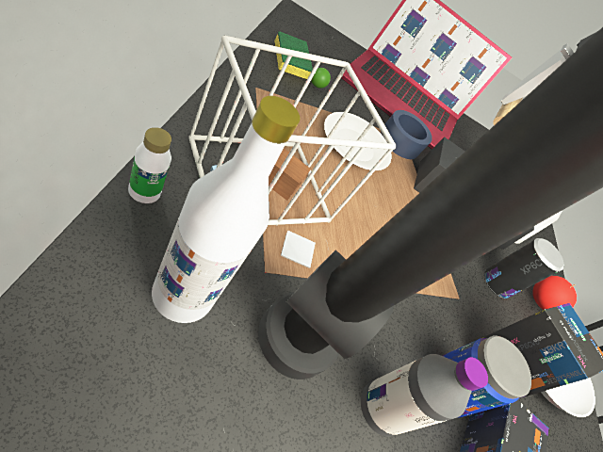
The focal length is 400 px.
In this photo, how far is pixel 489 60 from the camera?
3.436ft

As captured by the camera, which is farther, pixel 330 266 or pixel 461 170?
pixel 330 266

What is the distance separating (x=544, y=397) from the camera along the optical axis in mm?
674

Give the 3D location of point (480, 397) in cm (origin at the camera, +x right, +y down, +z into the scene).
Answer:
(22.5, 21.7, 50.9)

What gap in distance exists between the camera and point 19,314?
40.8 cm

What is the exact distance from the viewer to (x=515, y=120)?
0.208 metres

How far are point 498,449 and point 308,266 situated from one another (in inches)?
13.03

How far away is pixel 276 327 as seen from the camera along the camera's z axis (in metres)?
0.488

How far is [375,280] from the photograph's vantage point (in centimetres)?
33.2

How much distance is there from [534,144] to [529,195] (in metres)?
0.028

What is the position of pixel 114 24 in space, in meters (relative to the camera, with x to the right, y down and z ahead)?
(-0.976, -1.050, 2.105)

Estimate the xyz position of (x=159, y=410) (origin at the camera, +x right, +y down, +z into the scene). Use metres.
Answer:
(-0.146, 0.190, 0.416)

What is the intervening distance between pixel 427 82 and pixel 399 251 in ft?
3.084

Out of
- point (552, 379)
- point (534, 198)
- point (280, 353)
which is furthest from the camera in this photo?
point (552, 379)

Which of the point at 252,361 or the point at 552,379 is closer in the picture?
the point at 252,361

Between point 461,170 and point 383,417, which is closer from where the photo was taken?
point 461,170

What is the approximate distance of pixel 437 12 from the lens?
3.413ft

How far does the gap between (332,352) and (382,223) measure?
12.04 inches

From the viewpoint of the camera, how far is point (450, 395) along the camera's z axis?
0.419 m

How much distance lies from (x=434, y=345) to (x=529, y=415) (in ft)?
0.492

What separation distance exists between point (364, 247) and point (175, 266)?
0.607 ft

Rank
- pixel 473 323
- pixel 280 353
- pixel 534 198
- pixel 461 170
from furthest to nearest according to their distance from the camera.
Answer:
1. pixel 473 323
2. pixel 280 353
3. pixel 461 170
4. pixel 534 198

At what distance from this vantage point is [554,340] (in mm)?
539
